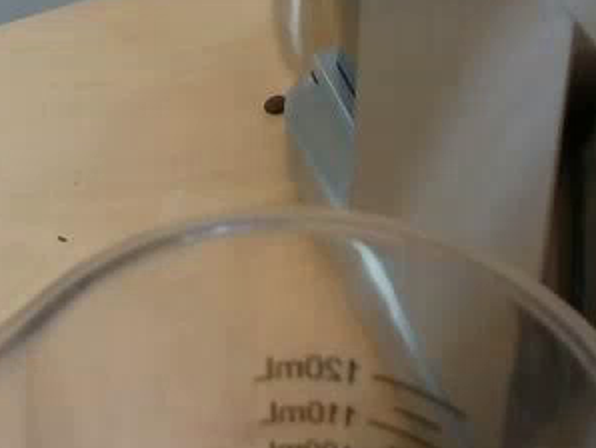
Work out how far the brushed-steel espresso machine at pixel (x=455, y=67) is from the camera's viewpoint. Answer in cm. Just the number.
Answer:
29.2
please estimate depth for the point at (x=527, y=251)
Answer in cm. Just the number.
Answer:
28.3
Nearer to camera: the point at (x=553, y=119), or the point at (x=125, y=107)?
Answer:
point at (x=553, y=119)
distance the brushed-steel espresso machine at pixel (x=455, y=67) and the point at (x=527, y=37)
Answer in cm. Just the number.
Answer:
4.1
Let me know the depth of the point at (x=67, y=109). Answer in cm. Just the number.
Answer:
51.7
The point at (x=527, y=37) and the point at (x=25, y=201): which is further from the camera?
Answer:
point at (x=25, y=201)
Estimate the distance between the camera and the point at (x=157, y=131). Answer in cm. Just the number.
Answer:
50.7
